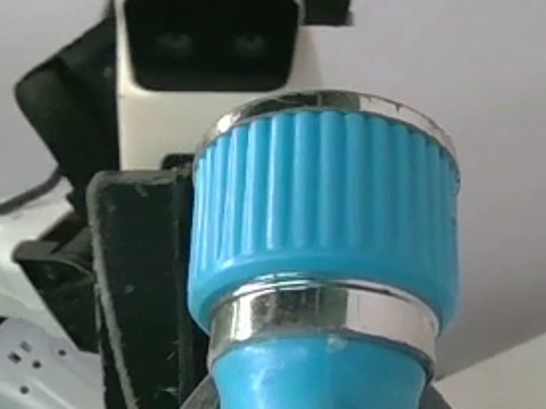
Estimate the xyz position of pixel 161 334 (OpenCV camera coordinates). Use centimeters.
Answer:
(-2.7, 3.2, 20.8)

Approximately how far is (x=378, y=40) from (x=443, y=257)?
0.626 metres

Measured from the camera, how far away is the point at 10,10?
0.709 metres

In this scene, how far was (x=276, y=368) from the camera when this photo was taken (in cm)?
10.1

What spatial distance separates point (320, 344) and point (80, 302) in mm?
276

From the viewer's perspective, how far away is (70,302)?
36.9 cm

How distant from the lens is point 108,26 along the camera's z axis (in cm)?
29.1

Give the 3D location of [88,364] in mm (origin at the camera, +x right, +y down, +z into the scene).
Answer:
(-115, 101, 540)

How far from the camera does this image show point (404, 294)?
4.23 inches

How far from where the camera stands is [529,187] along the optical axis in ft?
2.517

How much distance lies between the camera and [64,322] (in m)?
0.380

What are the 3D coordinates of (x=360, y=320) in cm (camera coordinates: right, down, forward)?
(1.1, 1.4, 10.3)

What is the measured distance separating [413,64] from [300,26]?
528 mm

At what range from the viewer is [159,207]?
0.696 feet

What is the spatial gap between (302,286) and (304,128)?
0.071 feet

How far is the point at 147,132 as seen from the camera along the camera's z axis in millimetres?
230
